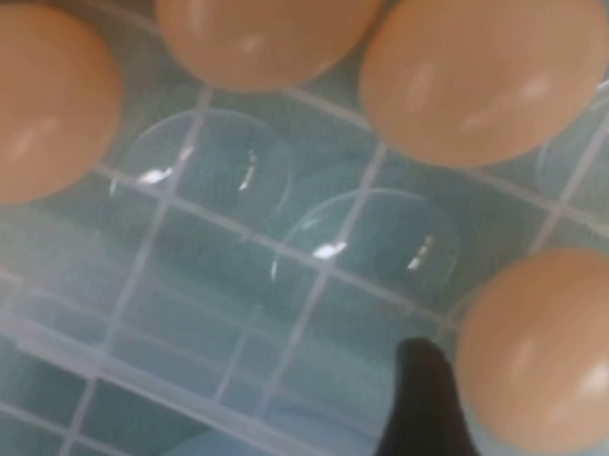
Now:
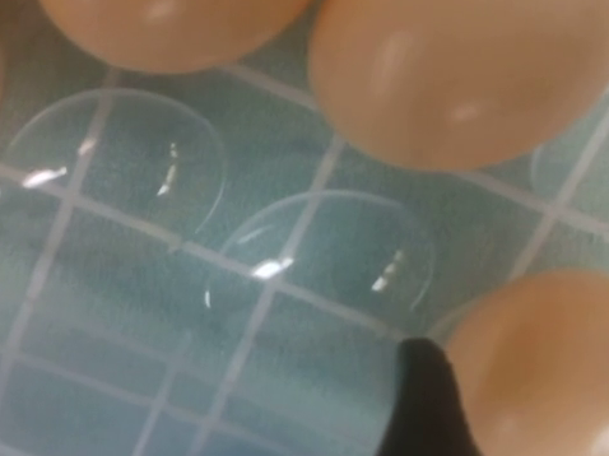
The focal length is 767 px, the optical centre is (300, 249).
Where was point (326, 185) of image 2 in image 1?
[371, 185]
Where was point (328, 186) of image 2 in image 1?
[372, 186]
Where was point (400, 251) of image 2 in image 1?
[431, 236]
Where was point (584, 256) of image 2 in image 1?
[584, 246]
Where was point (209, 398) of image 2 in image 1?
[273, 365]
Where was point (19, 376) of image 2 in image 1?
[119, 344]
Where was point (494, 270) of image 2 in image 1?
[510, 258]
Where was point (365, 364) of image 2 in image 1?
[402, 338]
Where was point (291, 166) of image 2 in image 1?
[342, 171]
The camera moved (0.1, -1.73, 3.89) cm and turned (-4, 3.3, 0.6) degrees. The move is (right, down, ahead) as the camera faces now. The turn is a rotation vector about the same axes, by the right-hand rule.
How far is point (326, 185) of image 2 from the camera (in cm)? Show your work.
In image 1: (371, 185)
Lens distortion: small
Corrected for the turn = (371, 185) rotated by (4, -3.3, -0.6) degrees = (326, 130)
Disparity in y = 130 − 185 = -55 px
Pixels from centre = 130 − 249 = -119 px
Depth = (focal length × move down − pixels from centre × move ahead) / disparity = (767 × (-1.73) − (-119) × 3.89) / (-55) = (-1326.91 − (-462.91)) / (-55) = -864 / (-55) = 15.7 cm
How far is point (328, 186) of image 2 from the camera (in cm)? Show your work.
In image 1: (372, 186)
Lens distortion: small
Corrected for the turn = (372, 186) rotated by (4, -3.3, -0.6) degrees = (327, 131)
Disparity in y = 131 − 186 = -55 px
Pixels from centre = 131 − 249 = -118 px
Depth = (focal length × move down − pixels from centre × move ahead) / disparity = (767 × (-1.73) − (-118) × 3.89) / (-55) = (-1326.91 − (-459.02)) / (-55) = -867.89 / (-55) = 15.8 cm
